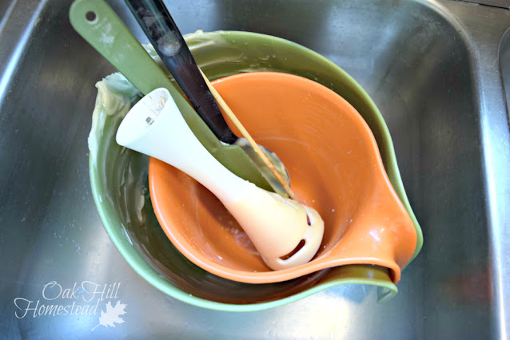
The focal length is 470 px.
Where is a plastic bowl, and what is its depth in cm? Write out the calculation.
Position in the image: (140, 214)
Edge pixels: (133, 266), (344, 73)
Span in pixels = √((344 - 133)² + (266 - 73)²) = 286 px
Real span ≈ 25.2 cm
Distance = focal length × real span / span in pixels = 470 × 25.2 / 286 = 41.4 cm
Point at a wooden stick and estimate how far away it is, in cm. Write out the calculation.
Position in the image: (249, 140)
Edge pixels: (200, 71), (300, 202)
Span in pixels = √((300 - 200)² + (202 - 71)²) = 165 px
Real span ≈ 14.6 cm
Distance = focal length × real span / span in pixels = 470 × 14.6 / 165 = 41.6 cm
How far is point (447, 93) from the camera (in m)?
0.479
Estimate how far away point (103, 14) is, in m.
0.329
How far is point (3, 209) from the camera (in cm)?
43.5
